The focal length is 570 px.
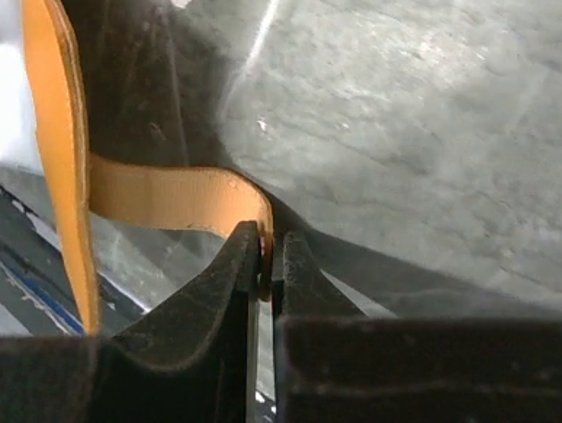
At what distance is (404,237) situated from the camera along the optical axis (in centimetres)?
12.6

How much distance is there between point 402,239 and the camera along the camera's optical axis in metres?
0.13

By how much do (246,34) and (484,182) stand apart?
0.204ft

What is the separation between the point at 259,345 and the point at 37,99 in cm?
16.3

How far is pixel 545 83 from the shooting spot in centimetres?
9.0

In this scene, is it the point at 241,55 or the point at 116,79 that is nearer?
the point at 241,55

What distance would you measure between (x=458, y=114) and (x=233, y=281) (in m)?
0.05

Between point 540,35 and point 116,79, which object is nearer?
point 540,35

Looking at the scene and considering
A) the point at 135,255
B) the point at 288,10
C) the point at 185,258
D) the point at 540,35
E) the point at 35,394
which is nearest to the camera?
the point at 35,394

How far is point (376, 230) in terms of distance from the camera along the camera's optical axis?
0.430ft

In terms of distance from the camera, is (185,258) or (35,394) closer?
(35,394)

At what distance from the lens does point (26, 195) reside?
0.910ft

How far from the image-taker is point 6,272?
0.34 meters

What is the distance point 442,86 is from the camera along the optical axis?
10.2cm

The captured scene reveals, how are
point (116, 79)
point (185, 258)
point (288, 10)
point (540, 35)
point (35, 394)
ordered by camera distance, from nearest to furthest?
point (35, 394) < point (540, 35) < point (288, 10) < point (116, 79) < point (185, 258)

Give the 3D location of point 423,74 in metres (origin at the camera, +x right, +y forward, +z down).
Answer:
(0.026, 0.103, -0.025)

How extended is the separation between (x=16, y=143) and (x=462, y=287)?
164 mm

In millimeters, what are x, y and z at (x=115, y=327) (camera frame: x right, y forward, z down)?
(-78, 276, 54)

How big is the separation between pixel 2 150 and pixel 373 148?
0.15 metres

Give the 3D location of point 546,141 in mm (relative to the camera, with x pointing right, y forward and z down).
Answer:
(45, 94, -12)

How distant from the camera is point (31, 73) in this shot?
6.91 inches

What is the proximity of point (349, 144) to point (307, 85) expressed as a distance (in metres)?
0.02

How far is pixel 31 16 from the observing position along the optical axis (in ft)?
0.53
